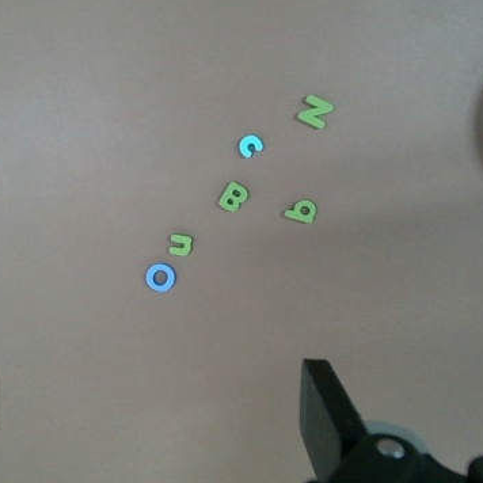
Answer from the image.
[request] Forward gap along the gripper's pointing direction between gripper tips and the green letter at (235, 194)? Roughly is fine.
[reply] The green letter at (235, 194) is 0.44 metres ahead.
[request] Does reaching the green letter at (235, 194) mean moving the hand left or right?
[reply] Going by the photo, right.
